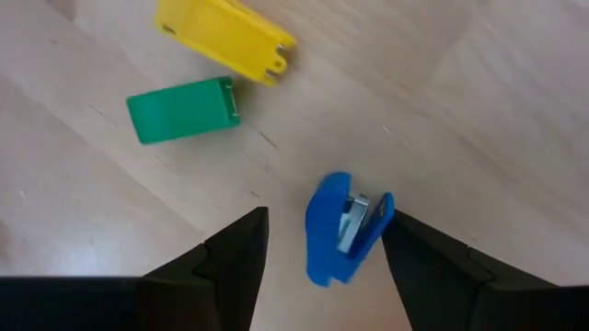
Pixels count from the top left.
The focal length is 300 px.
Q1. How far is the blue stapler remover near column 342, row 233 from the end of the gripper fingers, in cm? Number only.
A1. 0.9

